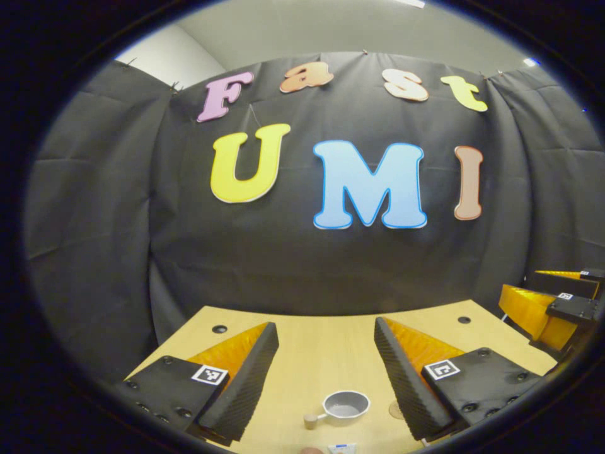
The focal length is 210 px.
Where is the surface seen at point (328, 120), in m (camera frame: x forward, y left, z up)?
(0.646, -0.087, 0.452)

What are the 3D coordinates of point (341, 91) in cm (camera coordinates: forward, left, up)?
(63.1, -14.0, 63.6)

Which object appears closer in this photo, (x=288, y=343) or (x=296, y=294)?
(x=288, y=343)

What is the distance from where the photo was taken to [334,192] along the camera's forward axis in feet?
2.03

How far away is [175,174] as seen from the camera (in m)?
0.72

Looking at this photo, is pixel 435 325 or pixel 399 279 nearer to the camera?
pixel 435 325

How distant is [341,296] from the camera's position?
683mm

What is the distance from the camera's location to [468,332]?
0.38 meters

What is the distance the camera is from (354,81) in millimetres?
619

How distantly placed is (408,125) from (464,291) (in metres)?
0.81

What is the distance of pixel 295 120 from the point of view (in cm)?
66.3

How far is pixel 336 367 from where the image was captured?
372 millimetres

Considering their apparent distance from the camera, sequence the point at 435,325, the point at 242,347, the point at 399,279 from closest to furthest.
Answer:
the point at 242,347, the point at 435,325, the point at 399,279

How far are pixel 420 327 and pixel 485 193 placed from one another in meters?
0.63

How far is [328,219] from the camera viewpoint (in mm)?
631

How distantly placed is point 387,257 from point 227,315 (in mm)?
628

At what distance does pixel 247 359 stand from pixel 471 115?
45.28 inches

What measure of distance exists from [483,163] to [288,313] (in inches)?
41.12

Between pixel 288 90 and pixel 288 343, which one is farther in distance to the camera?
pixel 288 90

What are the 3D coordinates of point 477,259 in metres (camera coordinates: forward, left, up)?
(0.571, -0.705, -0.151)

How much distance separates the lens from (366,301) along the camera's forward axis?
671 mm

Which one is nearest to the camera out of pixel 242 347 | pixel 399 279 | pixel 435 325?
pixel 242 347

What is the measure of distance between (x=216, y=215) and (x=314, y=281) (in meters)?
0.45
